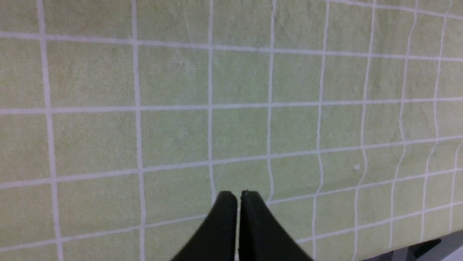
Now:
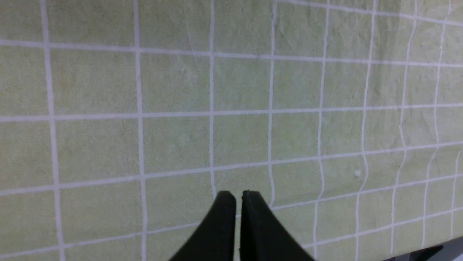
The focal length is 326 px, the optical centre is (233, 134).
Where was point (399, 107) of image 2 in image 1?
[399, 101]
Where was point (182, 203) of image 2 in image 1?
[180, 197]
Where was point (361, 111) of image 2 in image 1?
[360, 105]
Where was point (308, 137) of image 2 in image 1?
[307, 131]
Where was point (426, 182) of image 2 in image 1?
[425, 176]
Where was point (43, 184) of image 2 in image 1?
[40, 178]
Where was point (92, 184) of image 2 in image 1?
[89, 177]
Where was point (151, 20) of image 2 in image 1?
[148, 11]
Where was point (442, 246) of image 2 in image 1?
[440, 240]
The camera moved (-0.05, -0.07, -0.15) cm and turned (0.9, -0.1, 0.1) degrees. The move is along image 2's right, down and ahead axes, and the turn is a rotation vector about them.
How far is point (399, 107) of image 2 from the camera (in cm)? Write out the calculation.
In image 1: (399, 101)
Lens distortion: small
Without the rotation = (399, 101) rotated by (-0.9, 0.1, -0.1) degrees = (399, 106)
Parallax in y = 106 - 107 = -1 px, too small to triangulate
Estimated depth ≈ 30.6 cm
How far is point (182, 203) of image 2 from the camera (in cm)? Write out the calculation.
In image 1: (180, 197)
Lens distortion: small
Without the rotation = (180, 197) rotated by (-0.9, 0.1, -0.1) degrees = (181, 202)
Parallax in x = 181 - 182 = -1 px, too small to triangulate
Estimated depth ≈ 22.2 cm
